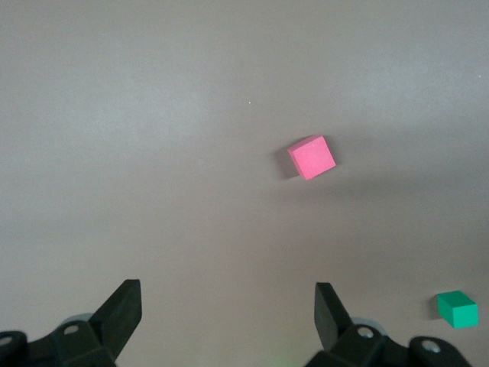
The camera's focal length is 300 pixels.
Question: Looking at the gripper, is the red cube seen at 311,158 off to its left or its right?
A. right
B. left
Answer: A

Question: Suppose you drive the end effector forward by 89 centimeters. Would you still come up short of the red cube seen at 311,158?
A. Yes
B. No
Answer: B

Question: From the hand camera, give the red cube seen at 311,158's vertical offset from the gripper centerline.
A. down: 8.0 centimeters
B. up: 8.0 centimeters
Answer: B

